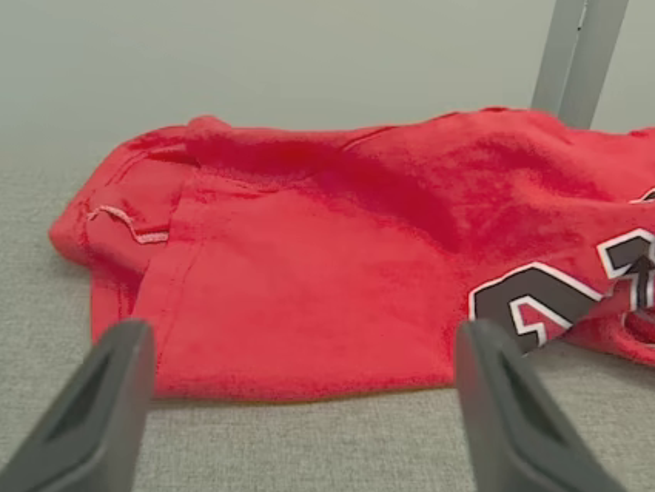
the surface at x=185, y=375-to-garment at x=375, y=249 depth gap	8.2 cm
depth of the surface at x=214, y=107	80.0 cm
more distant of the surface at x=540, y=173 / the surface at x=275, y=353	the surface at x=540, y=173
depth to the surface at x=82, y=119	79.3 cm
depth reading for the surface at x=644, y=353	30.5 cm
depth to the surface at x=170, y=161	45.5 cm
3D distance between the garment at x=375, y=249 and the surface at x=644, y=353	12.3 cm
